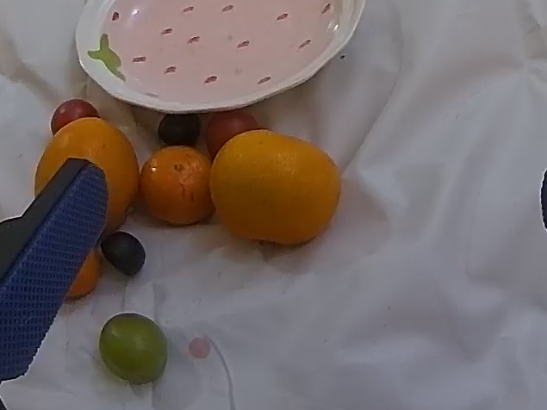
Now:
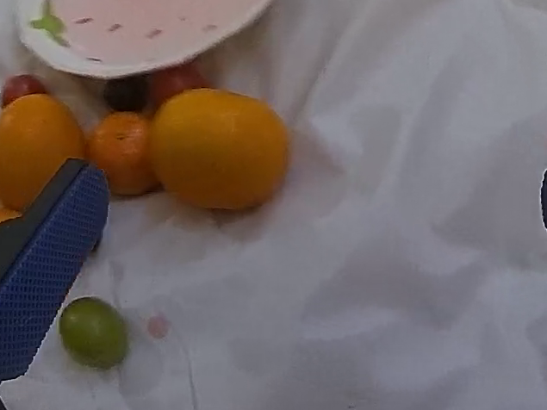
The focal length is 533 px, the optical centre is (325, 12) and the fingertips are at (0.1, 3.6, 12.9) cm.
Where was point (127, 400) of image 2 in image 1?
out of view
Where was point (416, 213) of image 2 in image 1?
[453, 259]
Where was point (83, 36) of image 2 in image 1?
[139, 72]
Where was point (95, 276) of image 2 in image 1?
[136, 295]
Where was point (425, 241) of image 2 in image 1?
[459, 284]
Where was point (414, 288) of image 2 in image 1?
[447, 325]
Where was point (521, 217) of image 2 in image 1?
[542, 267]
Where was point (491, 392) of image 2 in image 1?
out of view
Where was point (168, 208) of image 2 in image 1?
[217, 238]
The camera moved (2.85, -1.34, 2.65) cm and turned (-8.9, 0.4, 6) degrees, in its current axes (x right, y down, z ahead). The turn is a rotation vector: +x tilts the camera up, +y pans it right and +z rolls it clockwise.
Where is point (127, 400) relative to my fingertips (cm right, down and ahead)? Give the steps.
In image 1: out of view, so can't triangulate
Estimated depth: about 16.9 cm
Right of the camera: about -8.4 cm
Down from the camera: about 16.4 cm
Offset = (right, down, depth) - fingertips = (-8.4, 16.4, 16.9) - (0.1, 3.6, 12.9) = (-8.5, 12.8, 4.0) cm
Is that point where the fingertips would close? no
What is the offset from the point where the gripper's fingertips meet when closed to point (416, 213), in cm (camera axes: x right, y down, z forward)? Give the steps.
In image 1: (453, 259)
Lens distortion: too large to triangulate
Estimated depth: about 20.9 cm
Right of the camera: about 3.8 cm
Down from the camera: about 8.4 cm
Offset = (right, down, depth) - fingertips = (3.8, 8.4, 20.9) - (0.1, 3.6, 12.9) = (3.7, 4.8, 8.0) cm
Is that point where the fingertips would close? no
